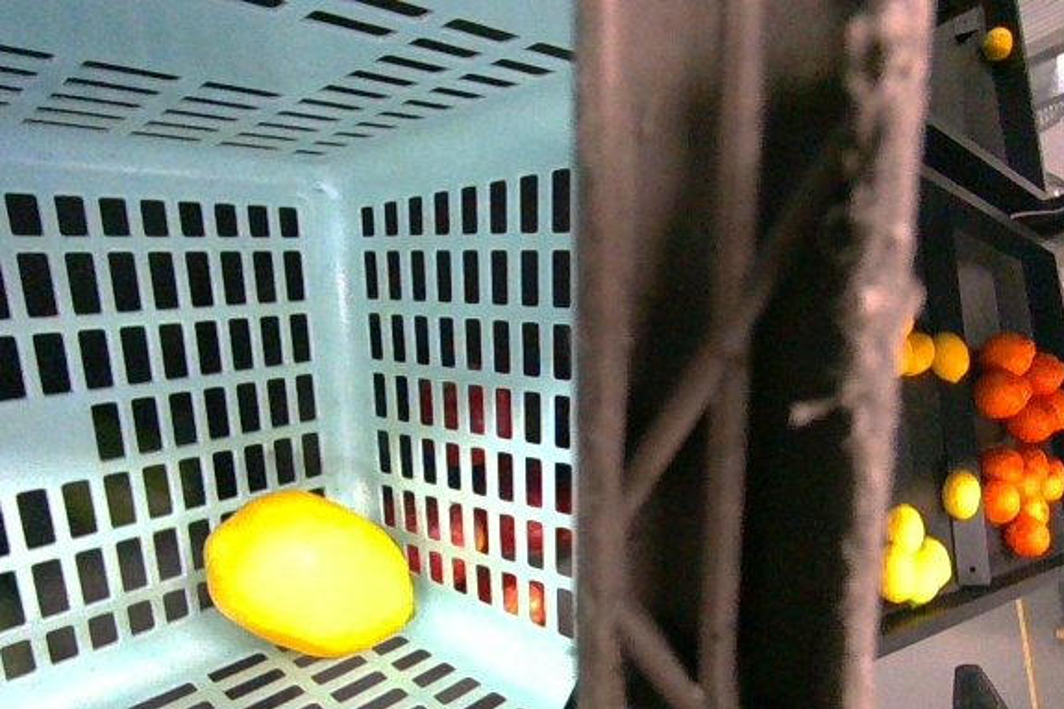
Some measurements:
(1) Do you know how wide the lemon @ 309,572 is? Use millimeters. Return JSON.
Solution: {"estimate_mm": 60}
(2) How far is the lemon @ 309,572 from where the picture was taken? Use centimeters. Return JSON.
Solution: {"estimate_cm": 29.0}
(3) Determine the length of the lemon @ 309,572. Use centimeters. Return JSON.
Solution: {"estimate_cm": 8.4}
